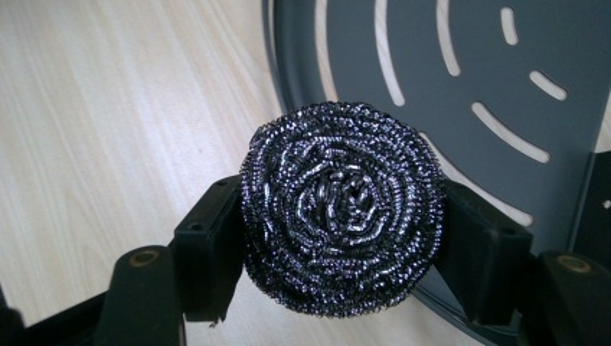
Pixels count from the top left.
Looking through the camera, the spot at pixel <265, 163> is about 7.8 centimetres away.
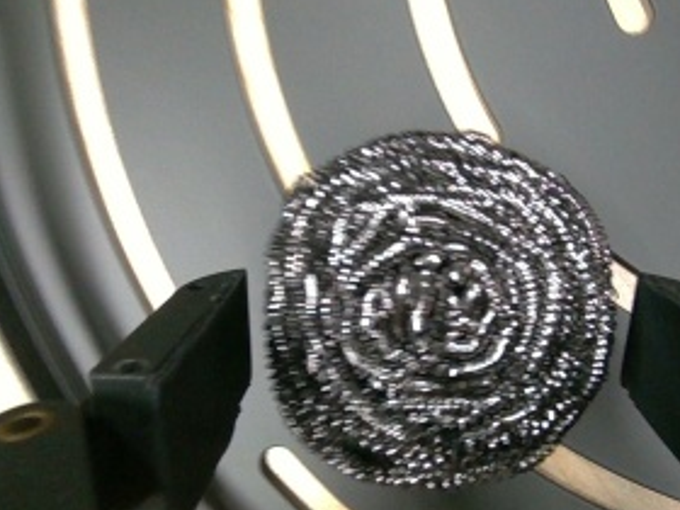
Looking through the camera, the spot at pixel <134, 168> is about 12.4 centimetres away.
